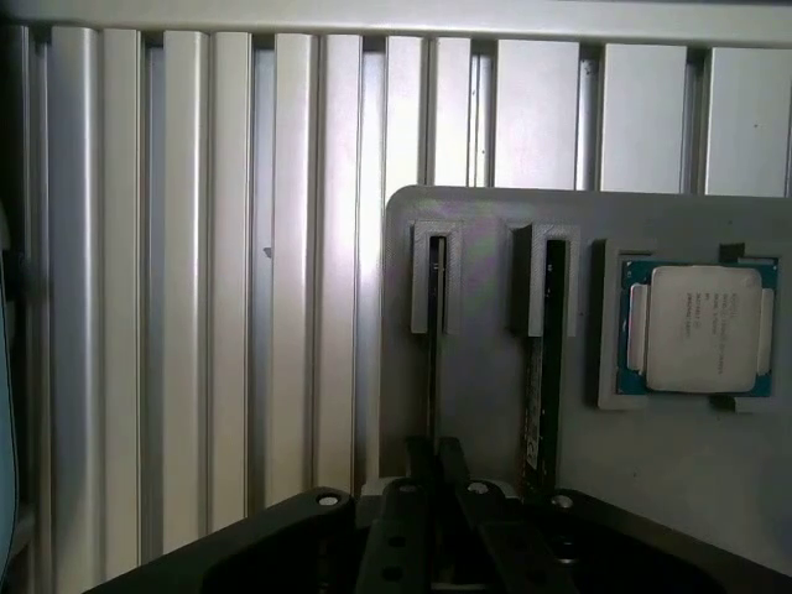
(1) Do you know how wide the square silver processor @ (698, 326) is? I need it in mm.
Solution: 38
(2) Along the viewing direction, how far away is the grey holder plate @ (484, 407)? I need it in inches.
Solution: 7
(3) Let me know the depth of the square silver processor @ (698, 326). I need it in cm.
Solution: 16
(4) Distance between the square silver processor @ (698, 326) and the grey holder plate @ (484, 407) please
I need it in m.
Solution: 0.08
